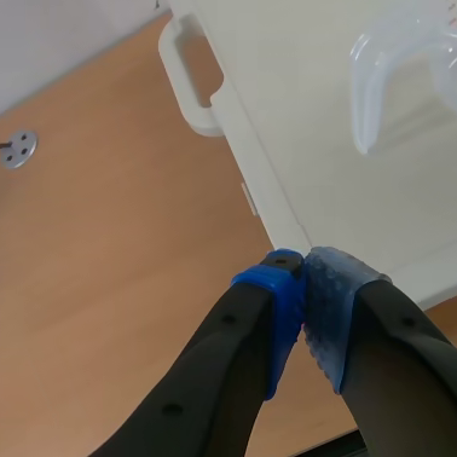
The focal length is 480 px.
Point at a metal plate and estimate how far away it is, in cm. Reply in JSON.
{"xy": [13, 156], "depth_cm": 77.0}
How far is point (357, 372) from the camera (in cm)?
10.4
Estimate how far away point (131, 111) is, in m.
0.715
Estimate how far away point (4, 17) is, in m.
0.701
